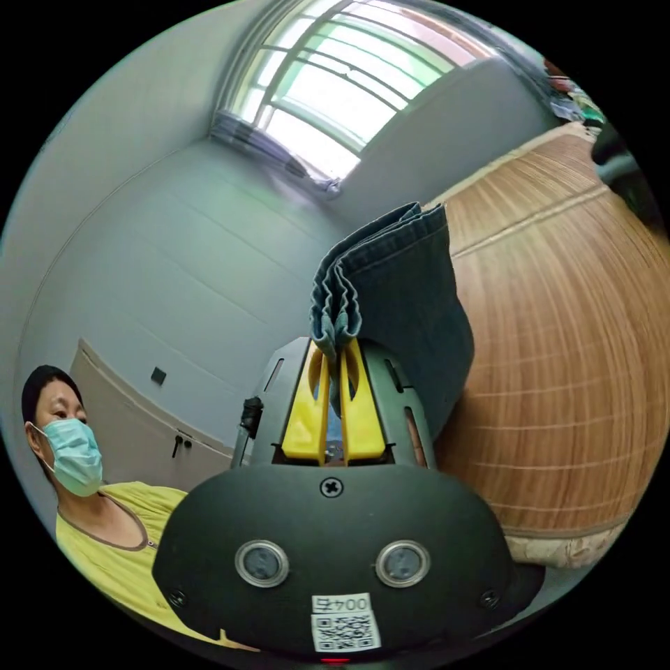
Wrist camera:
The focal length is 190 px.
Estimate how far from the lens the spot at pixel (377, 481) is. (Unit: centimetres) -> 4.6
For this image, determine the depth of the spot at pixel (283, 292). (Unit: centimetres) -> 169.3
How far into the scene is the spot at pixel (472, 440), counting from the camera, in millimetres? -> 323
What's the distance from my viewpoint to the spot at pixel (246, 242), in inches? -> 59.0
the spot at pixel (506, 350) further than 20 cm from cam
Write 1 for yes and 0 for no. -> 1
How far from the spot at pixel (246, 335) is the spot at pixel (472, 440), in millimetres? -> 1569
